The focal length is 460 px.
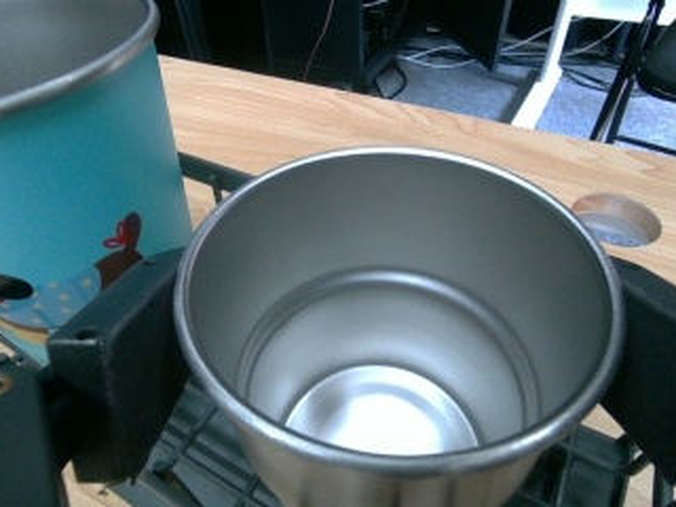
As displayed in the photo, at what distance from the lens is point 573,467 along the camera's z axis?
0.14 metres

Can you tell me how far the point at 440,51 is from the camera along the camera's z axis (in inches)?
76.68

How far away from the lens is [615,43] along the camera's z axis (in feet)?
5.63

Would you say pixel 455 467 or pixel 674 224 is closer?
pixel 455 467

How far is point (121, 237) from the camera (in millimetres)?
114

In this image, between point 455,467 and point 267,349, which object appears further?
point 267,349

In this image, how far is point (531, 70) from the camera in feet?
5.87

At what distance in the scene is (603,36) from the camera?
1710 millimetres

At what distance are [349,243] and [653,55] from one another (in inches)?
37.57

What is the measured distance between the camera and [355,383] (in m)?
0.13

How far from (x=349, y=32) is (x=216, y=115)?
1.21 metres

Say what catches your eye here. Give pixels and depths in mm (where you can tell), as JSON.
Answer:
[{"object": "plain steel cup", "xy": [393, 339], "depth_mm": 132}, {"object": "black wire rack", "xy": [203, 465]}]

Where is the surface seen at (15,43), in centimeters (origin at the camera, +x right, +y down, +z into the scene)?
(-9.7, -6.3, 13.5)

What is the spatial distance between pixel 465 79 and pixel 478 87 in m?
0.08

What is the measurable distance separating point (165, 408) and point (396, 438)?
0.220ft

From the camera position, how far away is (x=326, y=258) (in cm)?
11.9

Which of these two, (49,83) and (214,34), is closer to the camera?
(49,83)

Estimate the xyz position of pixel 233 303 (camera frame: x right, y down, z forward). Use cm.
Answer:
(-2.3, 1.1, 10.0)
